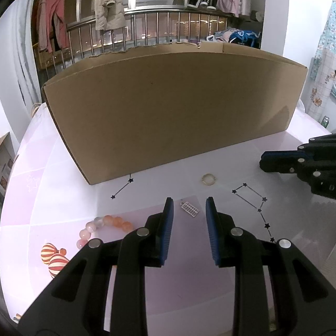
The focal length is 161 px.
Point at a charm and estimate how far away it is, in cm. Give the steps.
Pixel: (189, 207)
Edges: (181, 202), (197, 214)
Apparent size = sqrt((197 - 181)^2 + (214 - 202)^2) = 20 px
Actual size ≈ 1.8 cm
Distance = focal length * actual size / apparent size = 161 * 1.8 / 20 = 14.5 cm
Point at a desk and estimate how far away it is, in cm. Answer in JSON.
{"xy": [247, 216], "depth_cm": 13.0}
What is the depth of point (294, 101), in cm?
18.2
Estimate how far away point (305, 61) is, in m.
0.965
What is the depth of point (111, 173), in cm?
14.8
